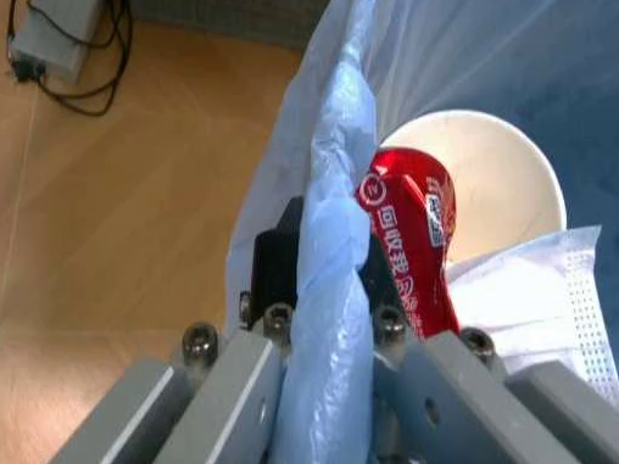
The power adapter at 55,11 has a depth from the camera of 86.9 centimeters.
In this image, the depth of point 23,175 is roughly 79.9 centimeters.
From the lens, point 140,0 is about 94.6 centimeters away.
